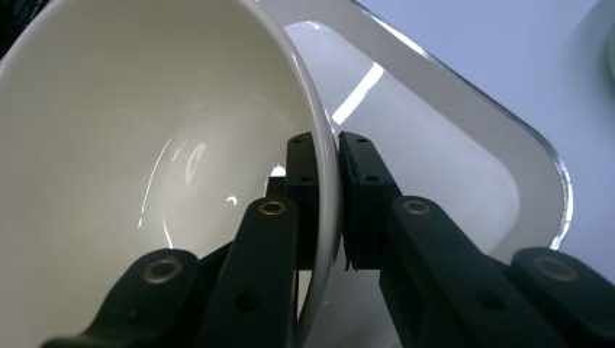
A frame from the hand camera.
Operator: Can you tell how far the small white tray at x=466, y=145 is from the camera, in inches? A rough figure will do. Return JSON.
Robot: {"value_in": 5}
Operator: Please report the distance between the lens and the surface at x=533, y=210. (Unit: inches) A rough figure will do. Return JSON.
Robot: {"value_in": 5}
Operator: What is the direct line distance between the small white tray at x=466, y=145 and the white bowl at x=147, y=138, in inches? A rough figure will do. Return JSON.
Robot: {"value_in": 6}
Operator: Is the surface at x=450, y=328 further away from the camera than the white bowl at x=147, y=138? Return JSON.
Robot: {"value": false}
